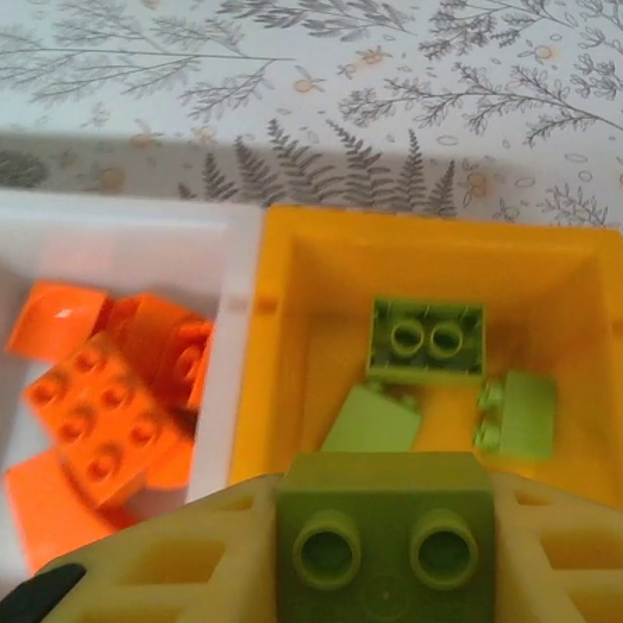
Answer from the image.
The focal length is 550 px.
What's the straight-line gap from fingertip to the light green lego seen at (384, 531)? Give it in centimeters. Reply in plain English. The distance separating the light green lego seen at (384, 531) from the fingertips is 1.8 cm.
